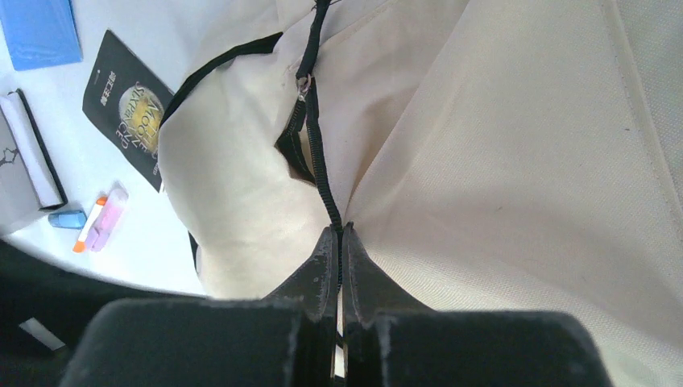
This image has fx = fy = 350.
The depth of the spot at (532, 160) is 19.7 cm.
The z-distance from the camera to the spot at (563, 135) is 19.2 cm.
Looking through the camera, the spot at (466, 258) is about 20.9 cm away.
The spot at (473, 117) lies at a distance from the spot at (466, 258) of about 8.4 cm.
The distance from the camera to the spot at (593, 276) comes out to 19.4 cm.
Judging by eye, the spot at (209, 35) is 31.8 cm from the camera.
